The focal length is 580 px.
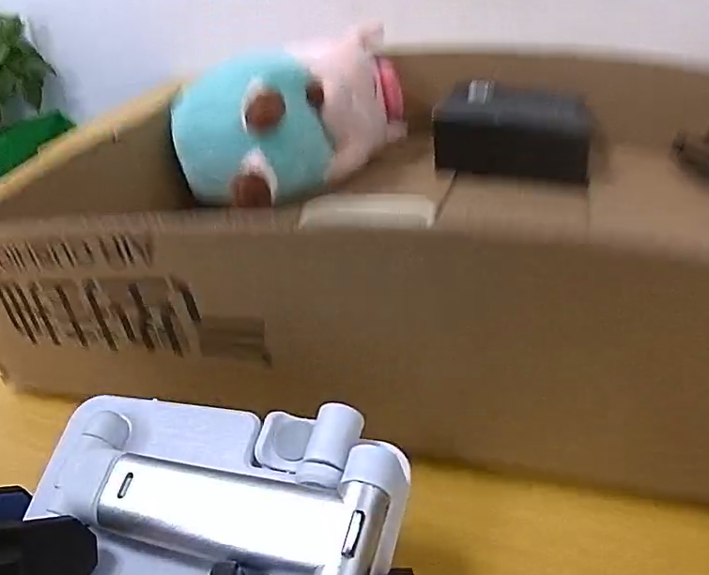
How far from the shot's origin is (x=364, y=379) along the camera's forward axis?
7.20 inches

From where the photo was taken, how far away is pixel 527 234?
138mm

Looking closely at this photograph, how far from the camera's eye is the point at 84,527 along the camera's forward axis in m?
0.121

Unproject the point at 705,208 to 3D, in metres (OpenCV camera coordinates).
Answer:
(0.233, -0.066, 0.335)

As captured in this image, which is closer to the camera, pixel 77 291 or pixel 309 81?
pixel 77 291

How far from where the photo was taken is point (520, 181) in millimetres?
373

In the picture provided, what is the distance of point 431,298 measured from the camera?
159 mm

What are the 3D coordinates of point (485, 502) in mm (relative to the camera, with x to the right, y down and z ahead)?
(44, 69, 178)

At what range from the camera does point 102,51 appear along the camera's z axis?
44.02 inches

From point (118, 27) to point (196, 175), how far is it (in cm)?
96.0

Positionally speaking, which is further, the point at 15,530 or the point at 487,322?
the point at 487,322

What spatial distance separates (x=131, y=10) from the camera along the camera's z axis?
104.6 centimetres

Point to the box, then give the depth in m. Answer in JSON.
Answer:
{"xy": [496, 342], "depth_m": 0.159}

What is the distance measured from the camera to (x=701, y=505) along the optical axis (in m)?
0.163

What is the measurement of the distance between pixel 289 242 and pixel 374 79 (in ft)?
0.873

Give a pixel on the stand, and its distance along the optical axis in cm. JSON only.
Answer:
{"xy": [233, 511], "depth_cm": 12.0}

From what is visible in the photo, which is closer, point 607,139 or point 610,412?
point 610,412

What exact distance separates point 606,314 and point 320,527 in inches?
3.56

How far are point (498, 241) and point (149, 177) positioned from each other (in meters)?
0.267
